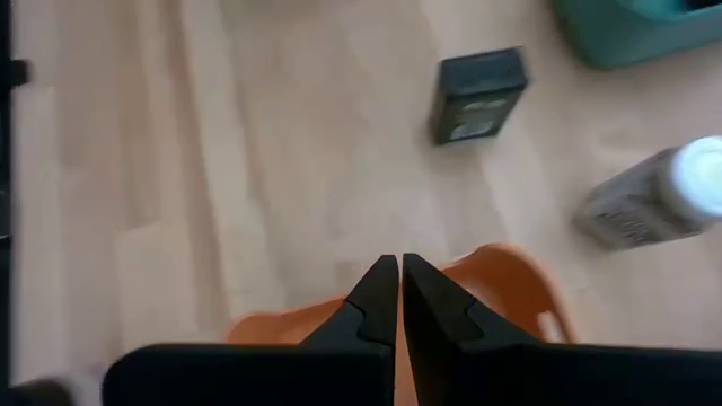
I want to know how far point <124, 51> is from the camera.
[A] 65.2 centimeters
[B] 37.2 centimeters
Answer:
B
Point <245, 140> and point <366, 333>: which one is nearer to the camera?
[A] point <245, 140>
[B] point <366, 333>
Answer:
B
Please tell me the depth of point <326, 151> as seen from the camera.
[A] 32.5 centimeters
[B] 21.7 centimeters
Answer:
A
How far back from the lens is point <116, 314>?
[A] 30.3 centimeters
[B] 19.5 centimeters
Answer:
A
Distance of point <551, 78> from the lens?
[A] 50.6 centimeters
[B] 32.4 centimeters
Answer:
B
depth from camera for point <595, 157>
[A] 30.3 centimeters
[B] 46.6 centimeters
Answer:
A
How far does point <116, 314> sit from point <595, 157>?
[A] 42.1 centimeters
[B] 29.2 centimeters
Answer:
A
